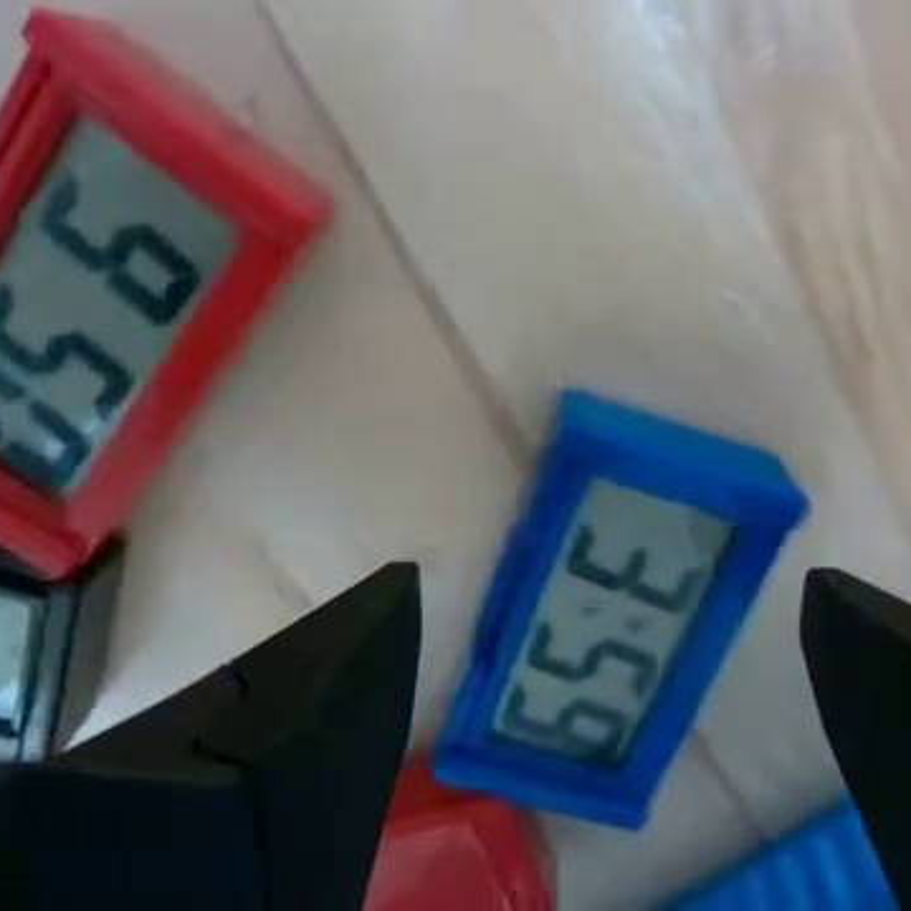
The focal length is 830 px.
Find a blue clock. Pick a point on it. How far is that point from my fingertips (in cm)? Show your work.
Where the fingertips would meet: pixel (618, 599), depth ~ 10.9 cm
Blue clock: pixel (669, 507), depth ~ 11.4 cm
Ahead = object depth - fingertip depth = 11.4 - 10.9 = 0.5 cm
Right of the fingertips ~ 0.7 cm
Down from the fingertips ~ -1.2 cm
Total distance = sqrt(ahead**2 + right**2 + down**2) = sqrt(0.5**2 + 0.7**2 + (-1.2)**2) = 1.5 cm
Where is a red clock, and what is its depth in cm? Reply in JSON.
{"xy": [39, 375], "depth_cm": 10.6}
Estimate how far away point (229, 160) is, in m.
0.096
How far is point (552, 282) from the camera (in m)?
0.114
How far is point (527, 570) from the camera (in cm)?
11.8
